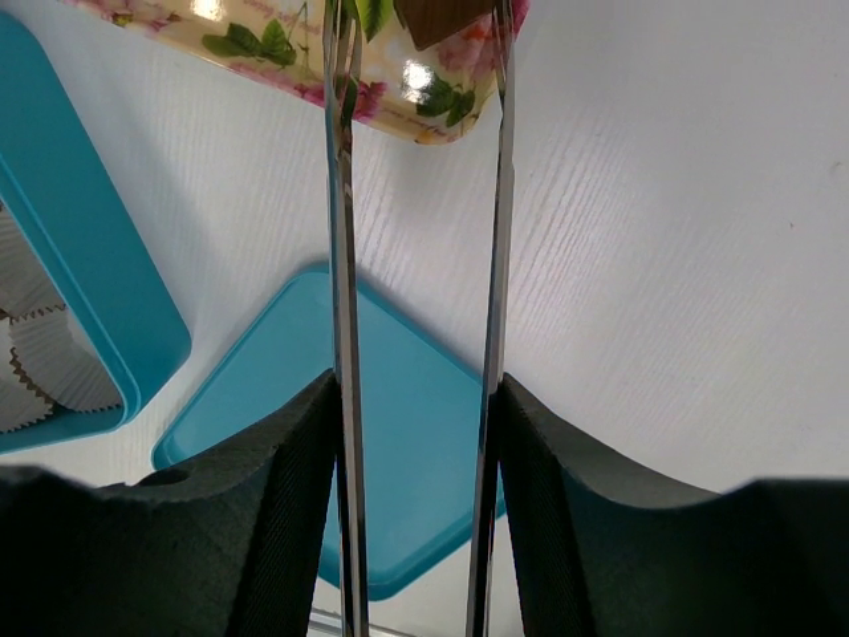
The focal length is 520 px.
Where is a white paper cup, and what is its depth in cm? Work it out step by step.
Pixel: (55, 351)
Edges: (32, 313), (87, 410)
Apparent size = sqrt((87 - 32)**2 + (410 - 313)**2) = 112 px
Real size ~ 5.7 cm
Distance = focal length * real size / apparent size = 520 * 5.7 / 112 = 26.5 cm
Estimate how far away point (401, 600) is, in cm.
37.1
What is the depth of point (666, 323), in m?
0.263
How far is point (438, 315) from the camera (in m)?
0.268
